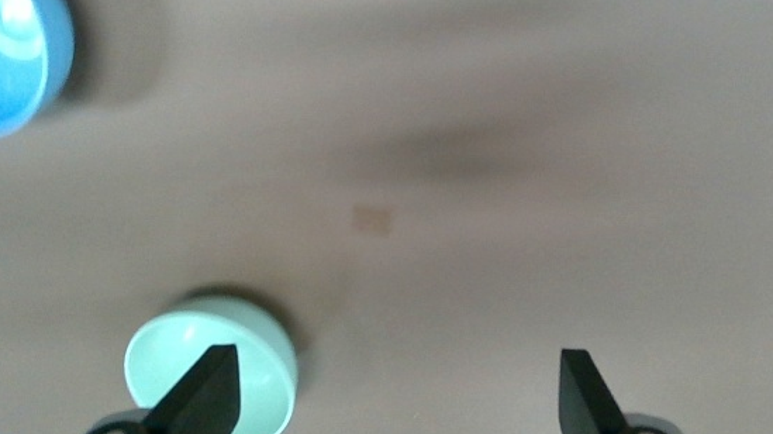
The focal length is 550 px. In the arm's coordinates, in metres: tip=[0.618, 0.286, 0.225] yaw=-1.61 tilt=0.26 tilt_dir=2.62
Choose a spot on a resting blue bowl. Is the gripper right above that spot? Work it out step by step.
Resting blue bowl: at (11, 62)
Spot straight below the gripper: (460, 137)
Gap right in the picture: about -0.307 m
Gap up in the picture: about 0.052 m
Picture right, in the arm's axes = (cos(yaw), sin(yaw)) = (cos(-1.61), sin(-1.61)) = (-0.039, -0.999)
Picture up, in the arm's axes = (-sin(yaw), cos(yaw)) = (0.999, -0.039)
Move = gap right * picture right + gap up * picture up = -0.307 * (-0.039, -0.999) + 0.052 * (0.999, -0.039) = (0.064, 0.305) m
Target = tip + move = (0.618, 0.286) + (0.064, 0.305) = (0.682, 0.591) m
Length of the move = sqrt(0.064^2 + 0.305^2) = 0.312 m
Lined up (within 0.02 m)? 0.312 >= 0.02, so no
